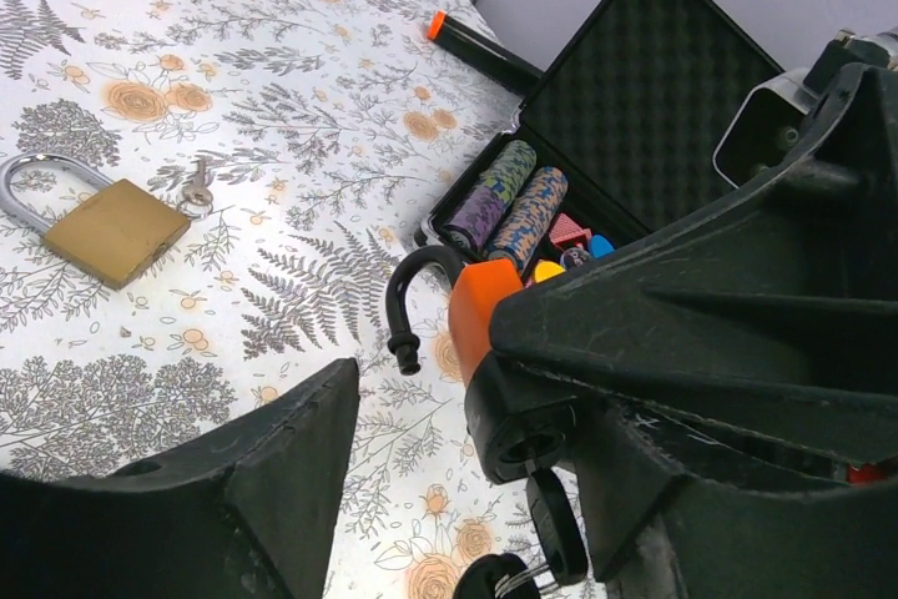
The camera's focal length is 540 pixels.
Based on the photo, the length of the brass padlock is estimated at 11cm.
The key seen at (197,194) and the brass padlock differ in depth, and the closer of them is the brass padlock.
